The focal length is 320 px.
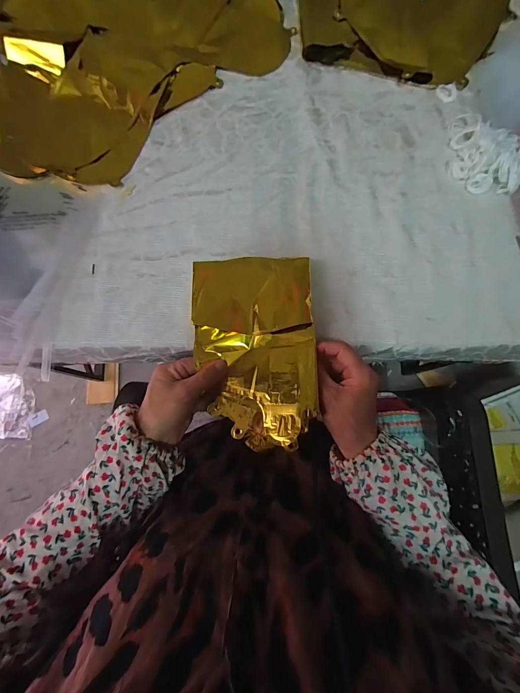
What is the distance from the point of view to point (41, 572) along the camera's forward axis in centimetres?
29.4

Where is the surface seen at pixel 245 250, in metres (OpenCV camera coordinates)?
(-0.019, -0.121, 0.402)

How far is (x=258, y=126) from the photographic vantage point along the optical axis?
1.480 ft

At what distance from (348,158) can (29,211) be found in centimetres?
42.8

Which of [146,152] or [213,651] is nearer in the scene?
[213,651]

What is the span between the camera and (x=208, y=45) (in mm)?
481

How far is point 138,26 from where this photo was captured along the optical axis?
48.1 centimetres

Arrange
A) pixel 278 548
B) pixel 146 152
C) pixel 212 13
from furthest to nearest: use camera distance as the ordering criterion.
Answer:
pixel 212 13
pixel 146 152
pixel 278 548

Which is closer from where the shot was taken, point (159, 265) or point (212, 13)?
point (159, 265)

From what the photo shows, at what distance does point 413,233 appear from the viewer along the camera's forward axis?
1.326 ft

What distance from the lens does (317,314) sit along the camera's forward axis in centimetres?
37.0

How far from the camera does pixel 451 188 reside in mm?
418

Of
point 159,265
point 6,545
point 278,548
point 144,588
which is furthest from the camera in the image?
point 159,265

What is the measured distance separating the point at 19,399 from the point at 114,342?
3.191 feet

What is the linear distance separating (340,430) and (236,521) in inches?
5.18

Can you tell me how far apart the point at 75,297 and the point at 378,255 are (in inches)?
14.61

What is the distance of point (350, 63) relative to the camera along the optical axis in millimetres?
465

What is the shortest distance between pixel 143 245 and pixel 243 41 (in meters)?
0.356

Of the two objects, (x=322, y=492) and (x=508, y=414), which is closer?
(x=322, y=492)

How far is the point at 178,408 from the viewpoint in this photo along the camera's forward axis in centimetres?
32.6

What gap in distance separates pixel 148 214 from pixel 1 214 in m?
0.183

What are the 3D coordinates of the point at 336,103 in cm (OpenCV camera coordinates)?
(11.0, -34.7, 45.6)

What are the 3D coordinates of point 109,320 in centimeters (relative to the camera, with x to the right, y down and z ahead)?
(-17.4, -3.1, 36.9)
